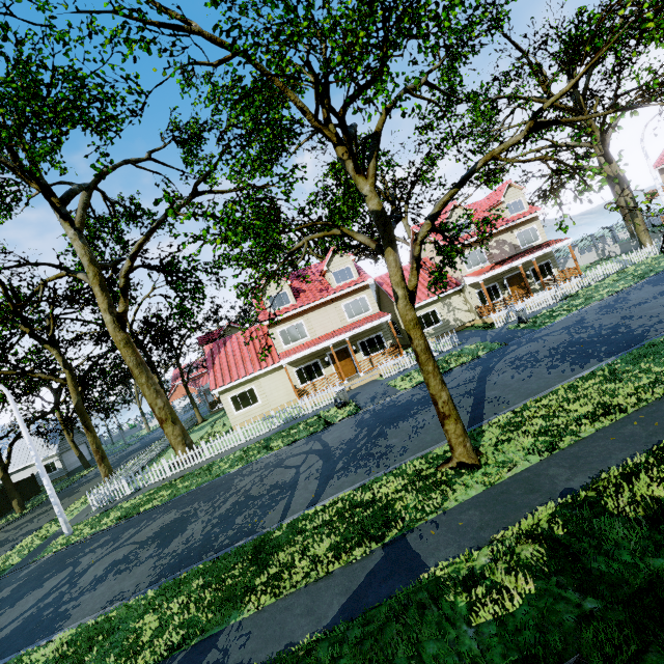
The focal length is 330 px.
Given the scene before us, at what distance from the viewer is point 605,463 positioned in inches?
243

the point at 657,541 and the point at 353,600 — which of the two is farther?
the point at 353,600

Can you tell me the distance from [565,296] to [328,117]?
22095 millimetres

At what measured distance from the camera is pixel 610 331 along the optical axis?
518 inches

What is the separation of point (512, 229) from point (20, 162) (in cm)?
3386

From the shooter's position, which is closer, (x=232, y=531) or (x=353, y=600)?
(x=353, y=600)

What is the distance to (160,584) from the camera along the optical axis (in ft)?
28.2

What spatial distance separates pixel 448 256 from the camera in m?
10.1

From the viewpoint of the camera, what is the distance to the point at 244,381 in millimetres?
23906

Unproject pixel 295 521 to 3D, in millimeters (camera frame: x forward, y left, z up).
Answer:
(8641, 959, -4928)

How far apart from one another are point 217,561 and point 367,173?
33.8ft

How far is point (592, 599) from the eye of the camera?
157 inches

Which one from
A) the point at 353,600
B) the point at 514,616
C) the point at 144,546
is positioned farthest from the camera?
the point at 144,546

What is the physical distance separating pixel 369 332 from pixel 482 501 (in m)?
18.1

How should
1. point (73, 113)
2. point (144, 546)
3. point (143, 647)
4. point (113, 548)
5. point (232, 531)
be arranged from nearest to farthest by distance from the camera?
point (143, 647), point (232, 531), point (144, 546), point (113, 548), point (73, 113)

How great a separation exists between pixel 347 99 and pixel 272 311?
18.0 m

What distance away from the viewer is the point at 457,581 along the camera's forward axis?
504 cm

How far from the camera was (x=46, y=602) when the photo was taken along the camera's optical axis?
33.5ft

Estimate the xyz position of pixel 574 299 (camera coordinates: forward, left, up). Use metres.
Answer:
(20.72, -15.12, 2.04)

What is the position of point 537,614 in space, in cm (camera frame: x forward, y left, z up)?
(400, -248, -341)

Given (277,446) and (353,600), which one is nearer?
(353,600)

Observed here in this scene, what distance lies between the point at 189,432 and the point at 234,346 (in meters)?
13.4

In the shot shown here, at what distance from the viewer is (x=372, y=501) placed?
8.19 metres
